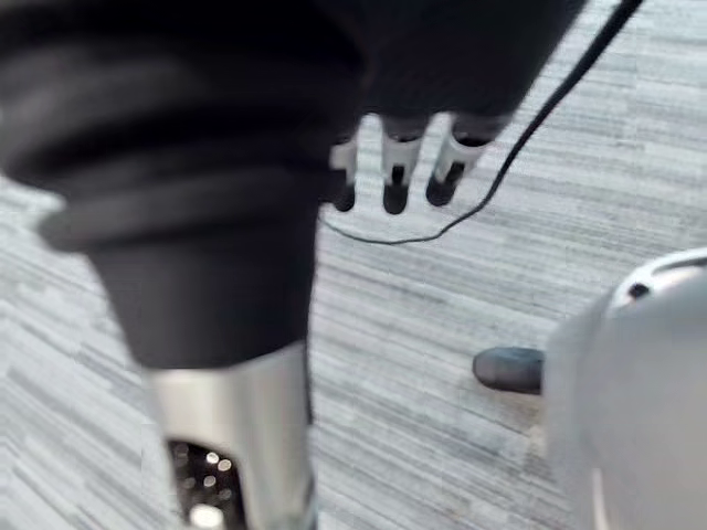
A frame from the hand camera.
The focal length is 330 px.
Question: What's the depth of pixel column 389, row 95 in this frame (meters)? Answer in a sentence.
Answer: The distance from the camera to pixel column 389, row 95 is 0.068 m.

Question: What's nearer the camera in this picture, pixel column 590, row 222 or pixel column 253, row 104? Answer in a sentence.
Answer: Comparing how far pixel column 590, row 222 and pixel column 253, row 104 are from the camera, the nearer is pixel column 253, row 104.

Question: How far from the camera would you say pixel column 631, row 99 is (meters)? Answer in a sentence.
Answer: Relative to the camera, pixel column 631, row 99 sits at a depth of 0.601 m.

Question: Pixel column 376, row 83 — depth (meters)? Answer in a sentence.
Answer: The estimated depth of pixel column 376, row 83 from the camera is 0.063 m.

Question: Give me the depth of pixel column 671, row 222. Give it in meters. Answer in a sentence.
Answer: The estimated depth of pixel column 671, row 222 from the camera is 0.541 m.

